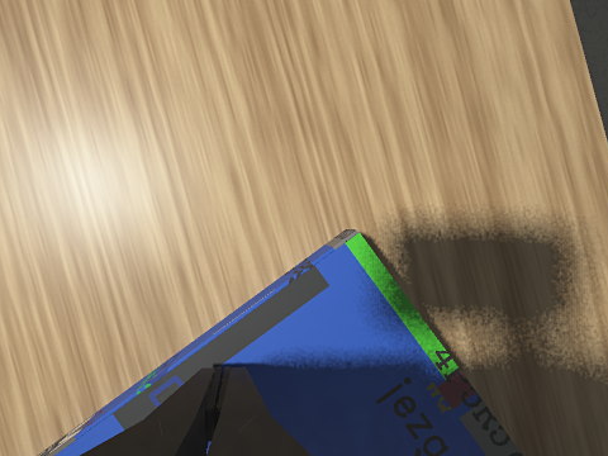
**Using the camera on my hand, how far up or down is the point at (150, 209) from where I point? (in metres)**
up by 0.048

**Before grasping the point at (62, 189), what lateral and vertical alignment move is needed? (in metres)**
left by 0.055, up by 0.055

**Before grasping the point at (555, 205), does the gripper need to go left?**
No

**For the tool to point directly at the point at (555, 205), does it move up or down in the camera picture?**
up

